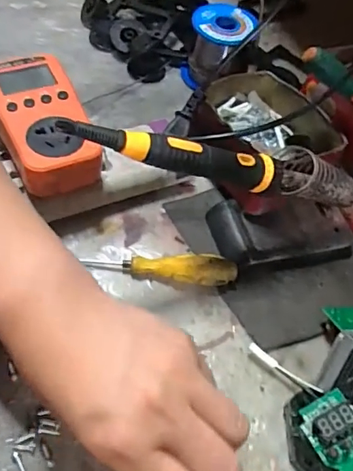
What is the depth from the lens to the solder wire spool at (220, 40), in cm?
47.4
